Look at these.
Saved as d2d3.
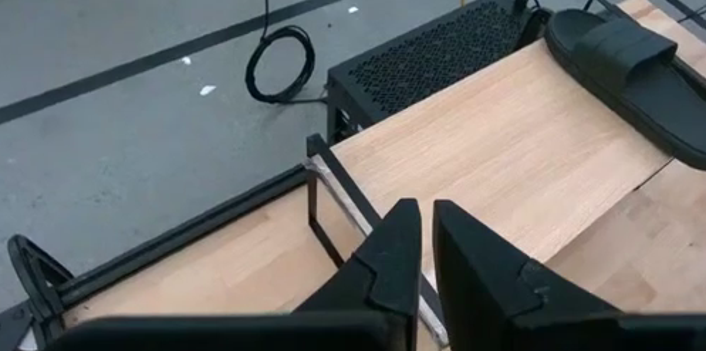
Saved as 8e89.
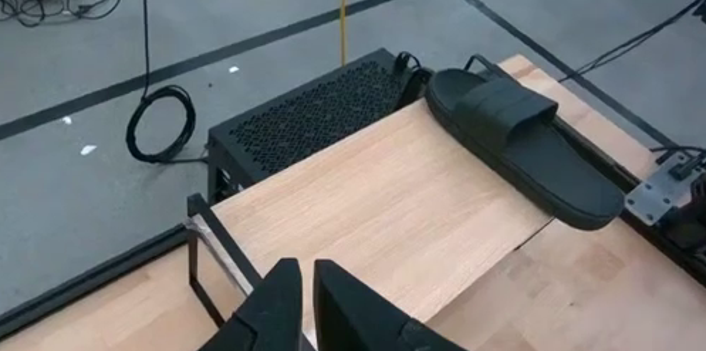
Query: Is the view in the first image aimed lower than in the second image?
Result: yes
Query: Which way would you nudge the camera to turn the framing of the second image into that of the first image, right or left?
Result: left
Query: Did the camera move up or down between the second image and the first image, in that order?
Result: down
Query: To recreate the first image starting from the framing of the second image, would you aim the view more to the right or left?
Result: left
